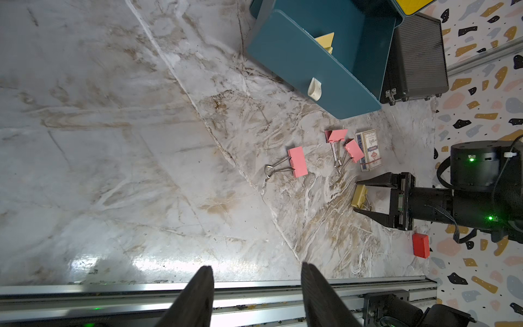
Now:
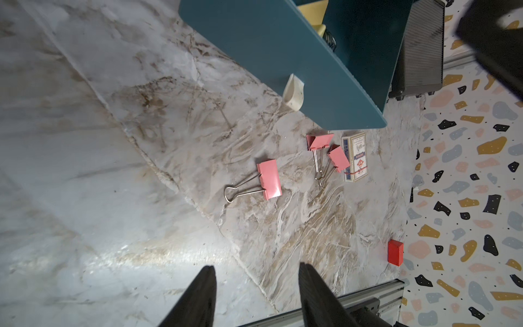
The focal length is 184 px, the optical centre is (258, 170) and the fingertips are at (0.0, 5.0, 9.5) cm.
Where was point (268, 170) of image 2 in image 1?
[296, 155]
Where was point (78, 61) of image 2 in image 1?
[183, 83]
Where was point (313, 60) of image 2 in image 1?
[325, 67]
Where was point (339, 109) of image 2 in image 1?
[346, 99]
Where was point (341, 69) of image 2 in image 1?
[345, 72]
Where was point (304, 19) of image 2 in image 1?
[318, 43]
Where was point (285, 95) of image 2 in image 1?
[309, 91]
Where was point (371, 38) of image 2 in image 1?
[368, 53]
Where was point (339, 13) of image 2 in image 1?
[344, 41]
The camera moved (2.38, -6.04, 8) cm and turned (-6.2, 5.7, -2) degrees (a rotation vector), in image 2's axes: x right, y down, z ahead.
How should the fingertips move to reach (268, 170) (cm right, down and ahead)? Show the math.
Same point in image 1: (296, 155)
Lens distortion: small
Corrected for the turn = (296, 155) rotated by (6.2, -5.7, 2) degrees = (278, 136)
Parallax in y = 136 - 170 = -34 px
Pixels from centre = 136 - 170 = -34 px
Depth = (focal length * move down - pixels from centre * move ahead) / parallax = (184 * (-6.04) - (-34) * 8) / (-34) = (-1111.36 - (-272)) / (-34) = -839.36 / (-34) = 24.7 cm
Right of the camera = (x - centre x) * depth / focal length = (268 - 258) * 24.7 / 184 = 1.3 cm
Down from the camera = (y - centre y) * depth / focal length = (170 - 170) * 24.7 / 184 = 0.0 cm
Offset = (right, down, depth) - fingertips = (1.3, 0.0, 24.7) - (0.0, 5.0, 9.5) = (1.3, -5.0, 15.2) cm
Would closing now pinch that exact spot? no
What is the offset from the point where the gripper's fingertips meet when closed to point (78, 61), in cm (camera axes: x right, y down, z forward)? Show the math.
Same point in image 1: (183, 83)
Lens distortion: small
Corrected for the turn = (183, 83) rotated by (6.2, -5.7, 2) degrees = (159, 49)
Parallax in x = 159 - 78 = 81 px
Pixels from centre = 159 - 258 = -99 px
Depth = (focal length * move right - pixels from centre * move ahead) / parallax = (184 * 2.38 - (-99) * 8) / 81 = (437.92 - (-792)) / 81 = 1229.92 / 81 = 15.2 cm
Right of the camera ≈ -14.9 cm
Down from the camera ≈ -8.5 cm
Offset = (right, down, depth) - fingertips = (-14.9, -8.5, 15.2) - (0.0, 5.0, 9.5) = (-14.9, -13.5, 5.7) cm
Would closing now pinch that exact spot? no
